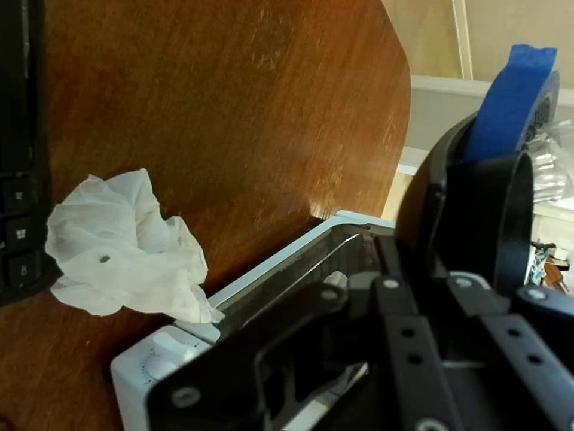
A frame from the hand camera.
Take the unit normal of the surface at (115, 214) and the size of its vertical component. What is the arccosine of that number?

Approximately 10°.

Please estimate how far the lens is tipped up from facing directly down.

Approximately 57°.

